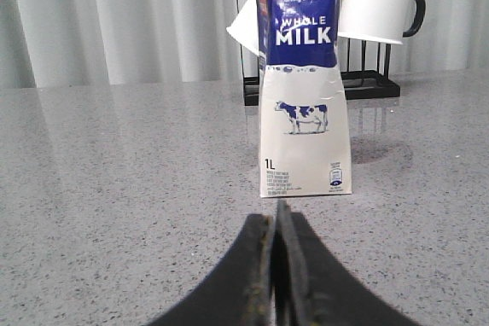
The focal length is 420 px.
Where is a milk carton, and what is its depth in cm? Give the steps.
Location: (304, 128)
Opposite edges: (261, 77), (339, 77)
Apparent size = 339 - 261 = 78 px
Physical size: about 5.6 cm
Depth = focal length * physical size / apparent size = 420 * 5.6 / 78 = 30.2 cm
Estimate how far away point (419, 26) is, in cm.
60.3
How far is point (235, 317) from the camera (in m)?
0.07
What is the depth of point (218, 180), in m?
0.38
